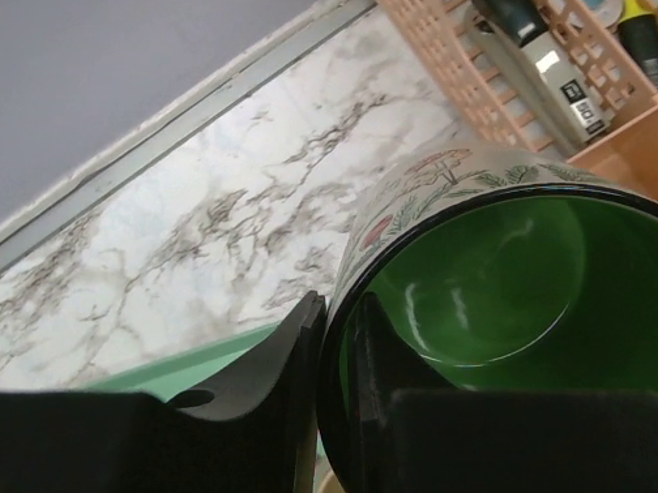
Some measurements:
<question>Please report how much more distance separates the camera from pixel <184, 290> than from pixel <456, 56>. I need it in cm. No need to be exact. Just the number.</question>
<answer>11</answer>
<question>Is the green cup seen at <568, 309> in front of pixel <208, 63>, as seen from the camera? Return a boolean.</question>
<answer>True</answer>
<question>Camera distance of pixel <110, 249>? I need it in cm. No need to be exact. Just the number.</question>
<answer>46</answer>
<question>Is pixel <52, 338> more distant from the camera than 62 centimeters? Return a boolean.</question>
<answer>False</answer>
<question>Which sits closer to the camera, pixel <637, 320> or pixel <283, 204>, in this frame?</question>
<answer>pixel <637, 320></answer>
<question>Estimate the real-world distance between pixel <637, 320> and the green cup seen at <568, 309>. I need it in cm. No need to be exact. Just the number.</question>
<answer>3</answer>
